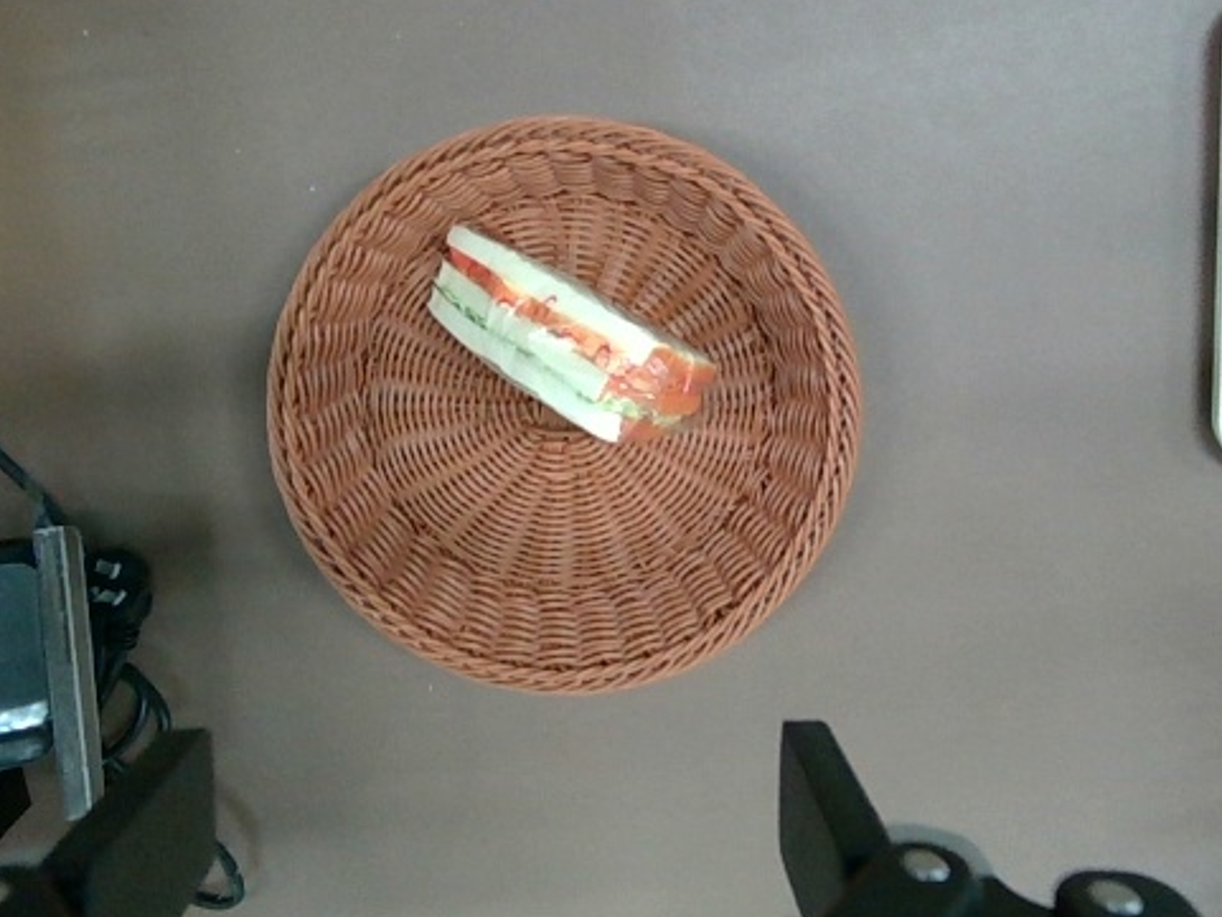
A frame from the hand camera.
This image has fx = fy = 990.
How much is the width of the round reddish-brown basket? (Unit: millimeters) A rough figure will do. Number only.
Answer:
290
